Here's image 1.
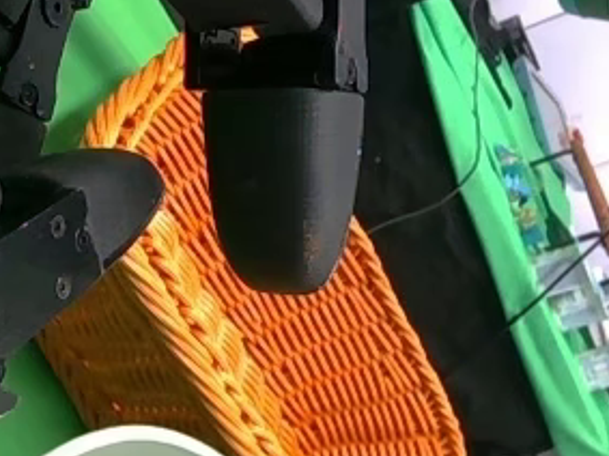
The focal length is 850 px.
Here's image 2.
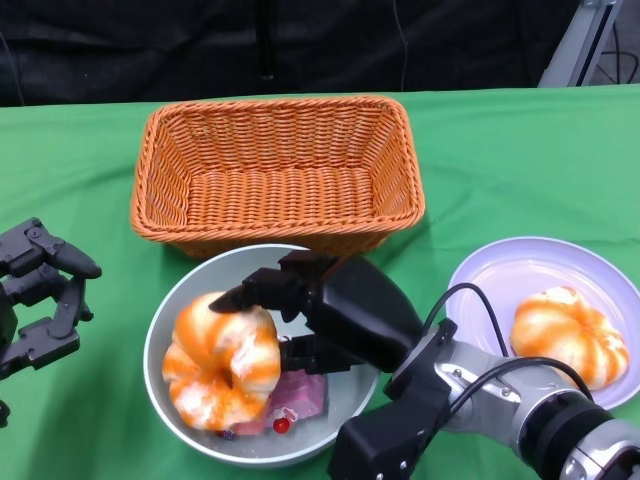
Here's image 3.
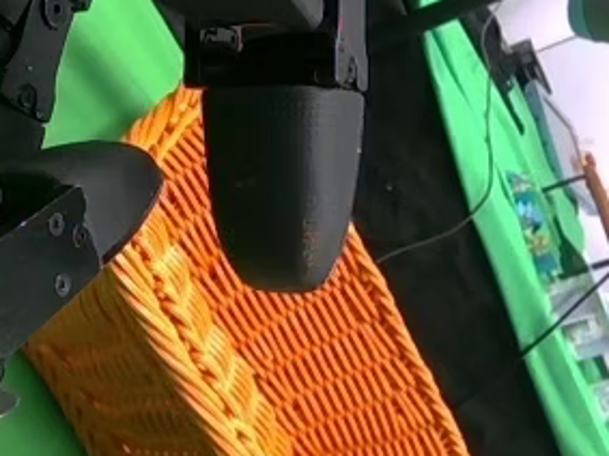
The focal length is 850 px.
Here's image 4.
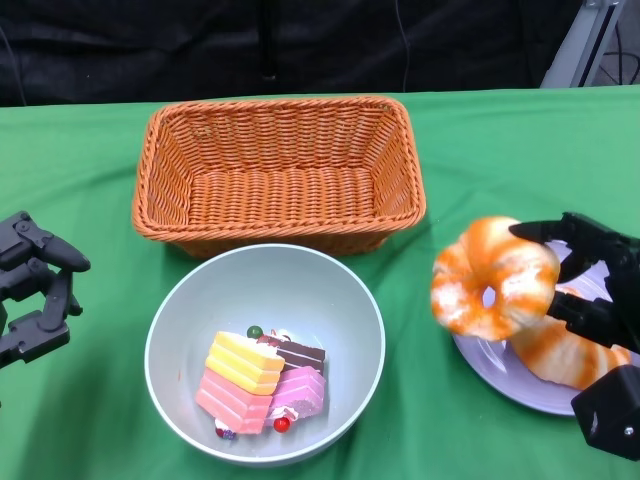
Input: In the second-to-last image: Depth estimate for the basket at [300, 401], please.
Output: 47.5 cm
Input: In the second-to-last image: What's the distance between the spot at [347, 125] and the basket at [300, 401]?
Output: 33.8 cm
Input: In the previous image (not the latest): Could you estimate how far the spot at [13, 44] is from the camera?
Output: 13.8 cm
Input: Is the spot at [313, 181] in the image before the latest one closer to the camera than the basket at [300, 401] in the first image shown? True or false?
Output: True
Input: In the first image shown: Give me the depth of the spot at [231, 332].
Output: 46.1 cm
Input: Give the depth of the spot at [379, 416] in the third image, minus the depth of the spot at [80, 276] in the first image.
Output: 37.9 cm
